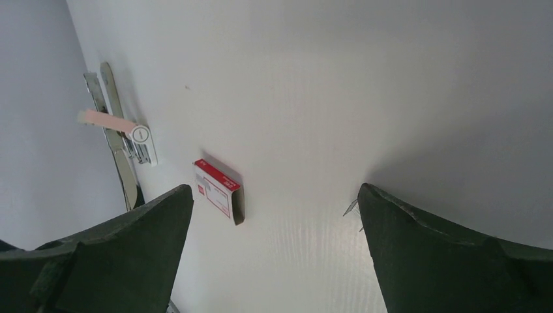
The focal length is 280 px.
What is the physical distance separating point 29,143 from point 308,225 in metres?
0.688

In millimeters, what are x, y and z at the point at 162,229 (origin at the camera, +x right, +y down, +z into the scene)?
(-45, 28, 108)

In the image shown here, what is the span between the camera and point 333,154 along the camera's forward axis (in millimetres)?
158

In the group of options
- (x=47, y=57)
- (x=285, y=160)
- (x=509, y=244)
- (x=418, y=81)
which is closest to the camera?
(x=509, y=244)

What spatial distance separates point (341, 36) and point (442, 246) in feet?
0.334

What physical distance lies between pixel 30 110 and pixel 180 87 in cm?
52.0

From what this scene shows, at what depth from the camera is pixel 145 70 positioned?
335mm

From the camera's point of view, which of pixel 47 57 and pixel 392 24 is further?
pixel 47 57

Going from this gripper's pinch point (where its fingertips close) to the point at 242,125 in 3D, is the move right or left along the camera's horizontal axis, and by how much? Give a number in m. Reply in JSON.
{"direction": "left", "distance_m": 0.027}

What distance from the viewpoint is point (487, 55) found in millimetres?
95

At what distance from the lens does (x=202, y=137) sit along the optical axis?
0.274 m

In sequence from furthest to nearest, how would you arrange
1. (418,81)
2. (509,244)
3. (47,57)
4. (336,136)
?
(47,57) > (336,136) > (418,81) > (509,244)

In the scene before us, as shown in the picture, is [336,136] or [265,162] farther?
[265,162]

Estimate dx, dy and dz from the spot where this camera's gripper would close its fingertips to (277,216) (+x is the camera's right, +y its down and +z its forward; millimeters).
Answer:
(1, 29, 69)

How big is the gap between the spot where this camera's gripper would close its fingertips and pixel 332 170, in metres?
0.037

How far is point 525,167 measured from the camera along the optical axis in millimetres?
96

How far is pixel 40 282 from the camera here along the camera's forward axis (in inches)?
2.10

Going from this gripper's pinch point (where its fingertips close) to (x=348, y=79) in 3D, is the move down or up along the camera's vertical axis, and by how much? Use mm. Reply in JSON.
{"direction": "up", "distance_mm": 55}

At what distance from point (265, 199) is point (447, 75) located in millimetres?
154

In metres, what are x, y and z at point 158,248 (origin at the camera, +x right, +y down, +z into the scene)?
(-0.045, 0.034, 0.105)

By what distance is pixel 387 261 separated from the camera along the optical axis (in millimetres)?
112

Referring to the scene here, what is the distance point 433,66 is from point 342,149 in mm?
60

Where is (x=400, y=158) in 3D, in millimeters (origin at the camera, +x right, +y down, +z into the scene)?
(56, 1, 130)

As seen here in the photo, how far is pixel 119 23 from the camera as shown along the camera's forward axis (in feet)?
1.166

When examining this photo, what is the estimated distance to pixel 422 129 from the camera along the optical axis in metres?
0.118

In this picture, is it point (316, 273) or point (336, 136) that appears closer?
point (336, 136)

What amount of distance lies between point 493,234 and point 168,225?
0.130m
